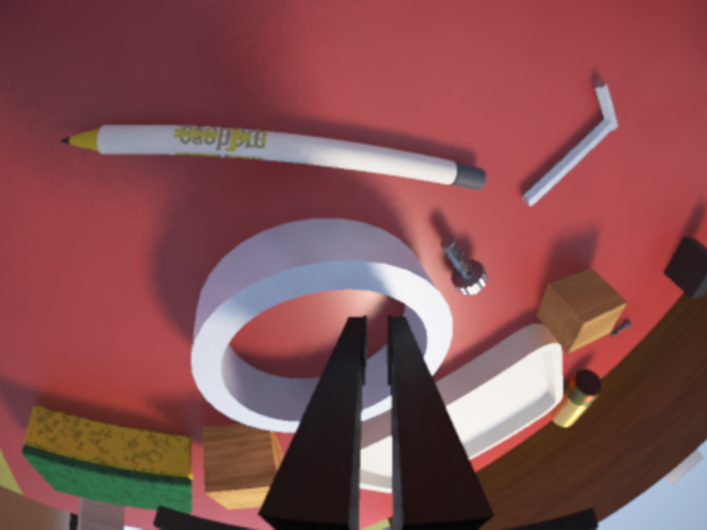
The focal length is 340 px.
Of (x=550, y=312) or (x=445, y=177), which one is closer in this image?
(x=445, y=177)

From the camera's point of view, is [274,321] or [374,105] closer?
[374,105]

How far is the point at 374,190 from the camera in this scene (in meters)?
0.107

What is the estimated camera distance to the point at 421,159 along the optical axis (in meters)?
0.097

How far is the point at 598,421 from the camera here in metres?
0.387

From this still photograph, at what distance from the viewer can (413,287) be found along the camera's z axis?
103mm

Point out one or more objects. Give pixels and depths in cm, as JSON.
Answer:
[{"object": "sponge", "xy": [111, 461], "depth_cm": 12.9}, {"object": "tray", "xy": [485, 408], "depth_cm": 23.4}, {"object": "bolt", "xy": [467, 274], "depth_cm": 12.6}, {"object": "hex key", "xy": [578, 147], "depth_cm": 11.0}, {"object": "pen", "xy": [276, 150], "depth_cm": 8.4}, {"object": "cube", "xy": [239, 464], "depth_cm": 14.9}]

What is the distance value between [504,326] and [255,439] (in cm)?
15.0

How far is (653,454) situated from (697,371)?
13.6 cm

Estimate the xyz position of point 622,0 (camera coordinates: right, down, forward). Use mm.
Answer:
(105, -107, 75)

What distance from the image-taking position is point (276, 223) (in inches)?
4.15

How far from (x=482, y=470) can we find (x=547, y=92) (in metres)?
0.610

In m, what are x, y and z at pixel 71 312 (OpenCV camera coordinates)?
(-0.113, 0.019, 0.102)

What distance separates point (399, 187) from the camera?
108 mm

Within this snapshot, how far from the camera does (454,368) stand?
0.186 m

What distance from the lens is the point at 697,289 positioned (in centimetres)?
17.5

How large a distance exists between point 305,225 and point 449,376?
13.5 cm

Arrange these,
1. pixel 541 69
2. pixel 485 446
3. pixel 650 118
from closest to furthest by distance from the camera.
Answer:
pixel 541 69 → pixel 650 118 → pixel 485 446
